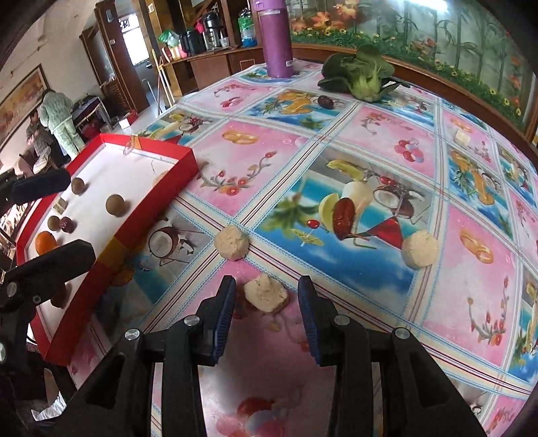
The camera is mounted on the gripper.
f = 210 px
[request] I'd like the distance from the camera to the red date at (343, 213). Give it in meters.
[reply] 0.144
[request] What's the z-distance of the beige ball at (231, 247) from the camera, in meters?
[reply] 0.138
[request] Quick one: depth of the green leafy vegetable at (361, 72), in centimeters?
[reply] 23.2
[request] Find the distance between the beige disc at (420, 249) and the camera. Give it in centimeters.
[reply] 11.5
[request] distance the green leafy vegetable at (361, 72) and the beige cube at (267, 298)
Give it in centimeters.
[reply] 34.0
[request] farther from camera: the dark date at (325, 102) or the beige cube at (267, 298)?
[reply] dark date
